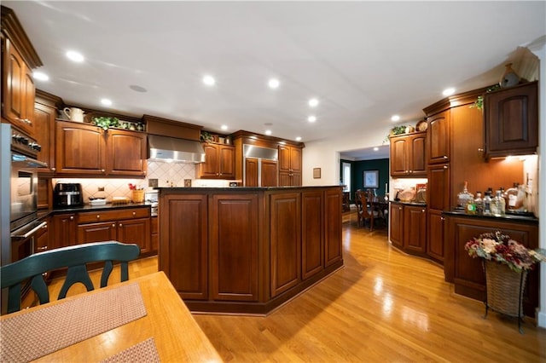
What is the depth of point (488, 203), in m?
2.398
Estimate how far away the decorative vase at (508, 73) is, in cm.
217.2
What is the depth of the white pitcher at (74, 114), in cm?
317.6
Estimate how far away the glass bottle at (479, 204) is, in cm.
251.2
